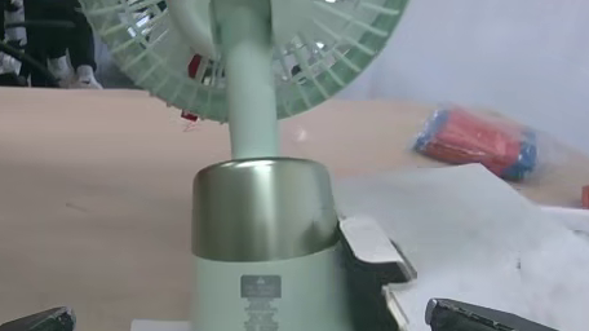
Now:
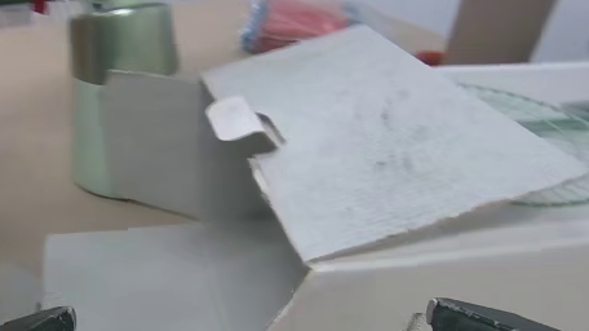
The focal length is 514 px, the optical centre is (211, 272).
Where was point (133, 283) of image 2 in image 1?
hidden
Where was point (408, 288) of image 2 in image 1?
out of view
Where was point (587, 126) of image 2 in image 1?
out of view
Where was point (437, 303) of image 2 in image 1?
on the gripper
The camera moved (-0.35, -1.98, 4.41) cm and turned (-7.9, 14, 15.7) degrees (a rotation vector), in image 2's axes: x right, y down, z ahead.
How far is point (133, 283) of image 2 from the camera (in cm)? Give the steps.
Same point in image 1: hidden, so can't triangulate
Estimated depth ≈ 25.1 cm
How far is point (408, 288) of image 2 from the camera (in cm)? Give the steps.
Same point in image 1: out of view, so can't triangulate
Estimated depth ≈ 13.8 cm
